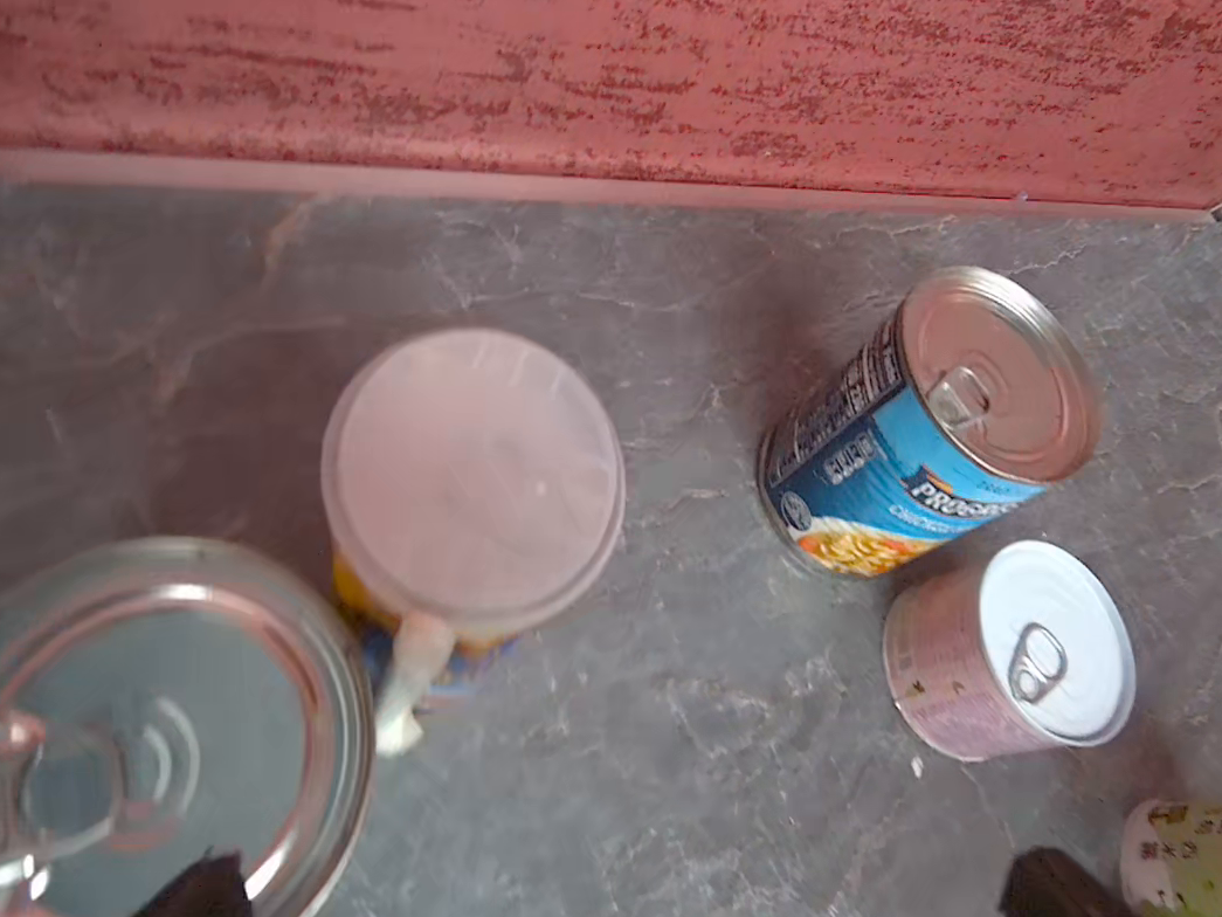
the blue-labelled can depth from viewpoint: 276 mm
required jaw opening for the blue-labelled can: 74 mm
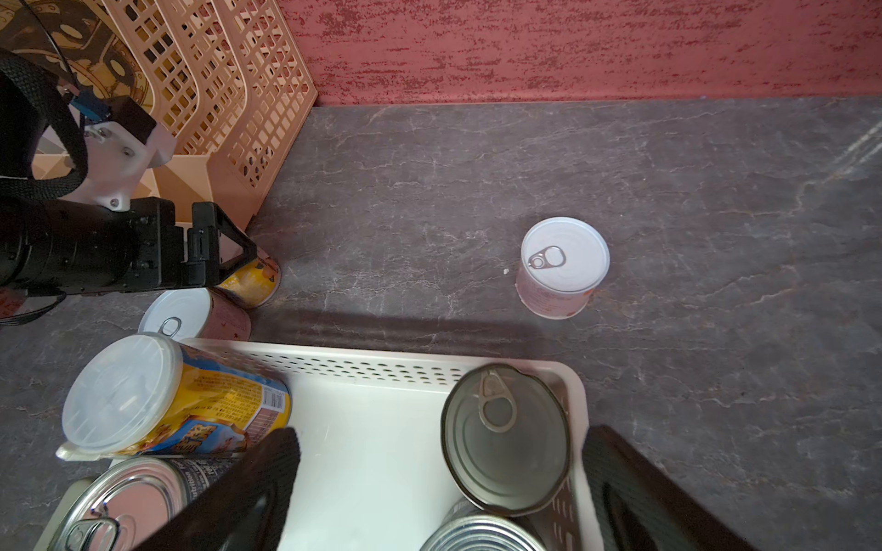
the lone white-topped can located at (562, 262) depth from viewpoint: 279 mm
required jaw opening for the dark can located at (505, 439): 74 mm
